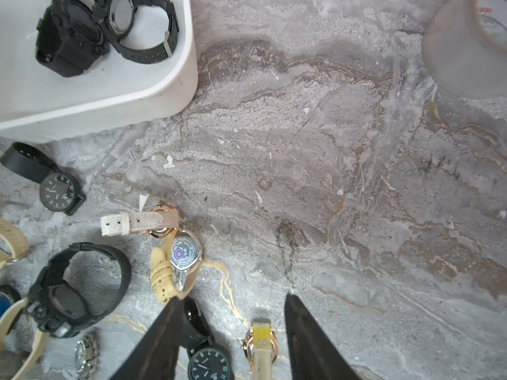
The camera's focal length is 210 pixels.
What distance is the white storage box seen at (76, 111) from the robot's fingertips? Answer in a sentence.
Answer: From the end effector fingertips to the white storage box seen at (76, 111) it is 19.5cm.
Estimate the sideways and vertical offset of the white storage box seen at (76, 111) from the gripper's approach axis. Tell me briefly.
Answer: Move the gripper 13.7cm left and 6.1cm up.
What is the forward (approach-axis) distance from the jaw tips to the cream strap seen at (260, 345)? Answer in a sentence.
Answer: The gripper's remaining advance to be level with the cream strap seen at (260, 345) is 5.3cm.
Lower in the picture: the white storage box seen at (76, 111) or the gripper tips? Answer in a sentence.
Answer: In the picture, the gripper tips appear lower than the white storage box seen at (76, 111).
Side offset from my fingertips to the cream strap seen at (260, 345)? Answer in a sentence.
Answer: To be in line with the cream strap seen at (260, 345), the fingertips should slide 2.2cm right.
